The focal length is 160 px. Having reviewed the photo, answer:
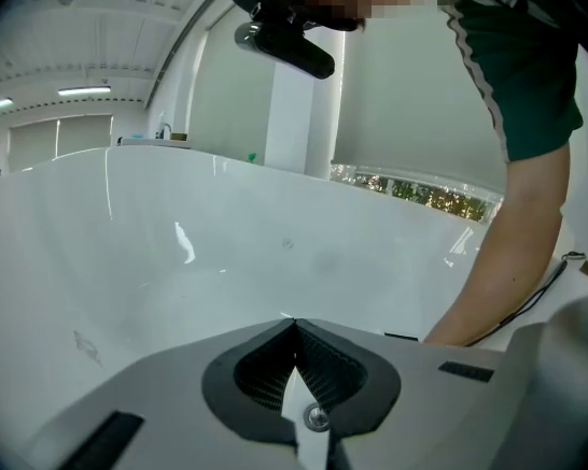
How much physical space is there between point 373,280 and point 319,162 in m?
0.423

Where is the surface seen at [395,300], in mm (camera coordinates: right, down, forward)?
(254, 162, 348)

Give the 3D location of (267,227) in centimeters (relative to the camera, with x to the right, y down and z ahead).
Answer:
(-8.2, -2.4, 49.7)

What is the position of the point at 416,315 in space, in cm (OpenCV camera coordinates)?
(30.7, 19.9, 32.3)

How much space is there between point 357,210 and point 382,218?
0.062 meters

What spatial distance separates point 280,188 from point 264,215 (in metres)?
0.098

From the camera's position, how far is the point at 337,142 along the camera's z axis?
0.577 meters

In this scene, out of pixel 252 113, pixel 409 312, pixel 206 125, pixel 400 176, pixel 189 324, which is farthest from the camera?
pixel 206 125

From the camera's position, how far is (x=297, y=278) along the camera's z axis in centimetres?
47.9

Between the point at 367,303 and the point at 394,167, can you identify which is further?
the point at 394,167

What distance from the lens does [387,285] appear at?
356 mm

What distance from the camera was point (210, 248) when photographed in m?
0.599

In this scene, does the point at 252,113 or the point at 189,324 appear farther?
the point at 252,113

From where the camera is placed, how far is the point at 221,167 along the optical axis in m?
0.540

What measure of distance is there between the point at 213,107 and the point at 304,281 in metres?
1.464

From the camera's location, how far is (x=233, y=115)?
0.908 m

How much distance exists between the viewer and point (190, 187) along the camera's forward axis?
550 mm

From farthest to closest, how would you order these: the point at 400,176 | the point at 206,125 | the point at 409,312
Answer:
the point at 206,125
the point at 400,176
the point at 409,312

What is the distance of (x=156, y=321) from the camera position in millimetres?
370

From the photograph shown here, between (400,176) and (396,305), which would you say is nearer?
(396,305)

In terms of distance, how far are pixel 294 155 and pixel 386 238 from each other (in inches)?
14.92

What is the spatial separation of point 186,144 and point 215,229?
819 millimetres

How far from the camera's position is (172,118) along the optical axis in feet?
4.204
